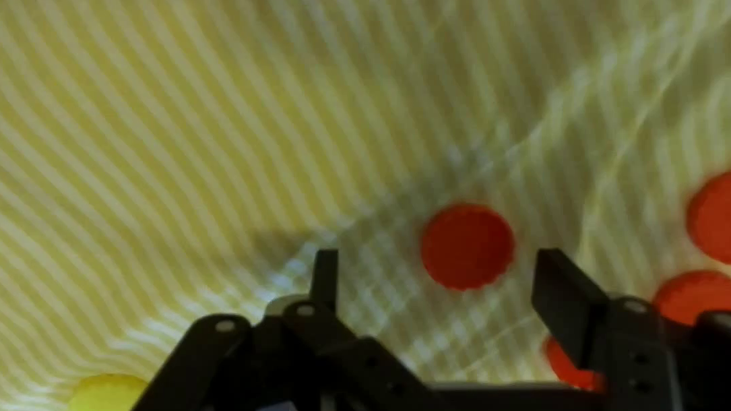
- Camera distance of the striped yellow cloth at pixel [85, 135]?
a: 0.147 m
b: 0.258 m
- a
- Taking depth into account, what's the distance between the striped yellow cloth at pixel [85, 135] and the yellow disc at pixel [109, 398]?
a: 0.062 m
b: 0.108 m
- b
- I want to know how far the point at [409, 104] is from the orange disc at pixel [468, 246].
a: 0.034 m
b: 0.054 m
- b
